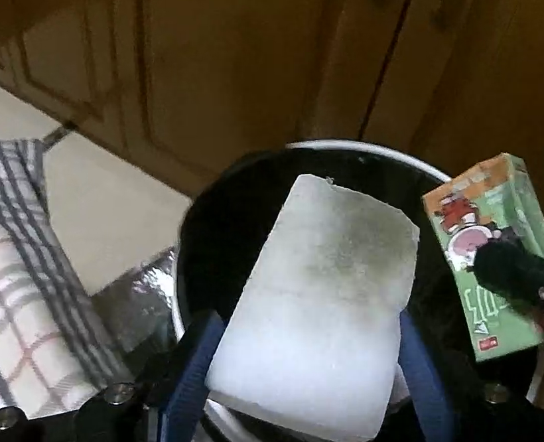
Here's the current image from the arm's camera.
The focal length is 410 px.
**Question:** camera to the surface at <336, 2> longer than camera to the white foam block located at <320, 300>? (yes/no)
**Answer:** Yes

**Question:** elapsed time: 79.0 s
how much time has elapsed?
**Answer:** 79.0 seconds have elapsed.

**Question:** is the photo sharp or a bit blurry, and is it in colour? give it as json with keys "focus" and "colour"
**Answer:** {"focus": "a bit blurry", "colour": true}

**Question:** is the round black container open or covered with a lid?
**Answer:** open, no lid on it

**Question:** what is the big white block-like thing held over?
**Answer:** a round black container with a pale rim

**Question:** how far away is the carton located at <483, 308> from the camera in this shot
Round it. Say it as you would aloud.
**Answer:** Sixteen centimetres

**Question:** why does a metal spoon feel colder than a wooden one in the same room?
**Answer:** metal conducts heat away from your hand faster than wood does, so it feels colder even at the same temperature.

